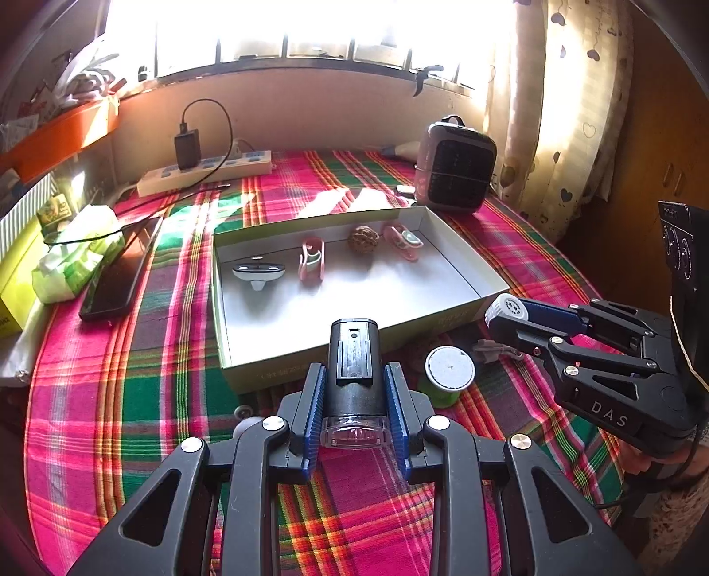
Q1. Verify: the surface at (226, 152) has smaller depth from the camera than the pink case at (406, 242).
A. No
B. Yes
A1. A

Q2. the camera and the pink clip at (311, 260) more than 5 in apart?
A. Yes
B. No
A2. A

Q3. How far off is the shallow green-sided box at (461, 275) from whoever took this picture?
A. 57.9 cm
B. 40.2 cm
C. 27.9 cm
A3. C

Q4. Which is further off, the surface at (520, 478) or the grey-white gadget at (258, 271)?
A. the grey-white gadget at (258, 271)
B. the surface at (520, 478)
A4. A

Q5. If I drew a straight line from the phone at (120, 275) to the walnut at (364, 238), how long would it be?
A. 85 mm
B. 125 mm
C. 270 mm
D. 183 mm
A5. C

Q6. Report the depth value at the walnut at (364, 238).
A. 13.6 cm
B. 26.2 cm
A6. B

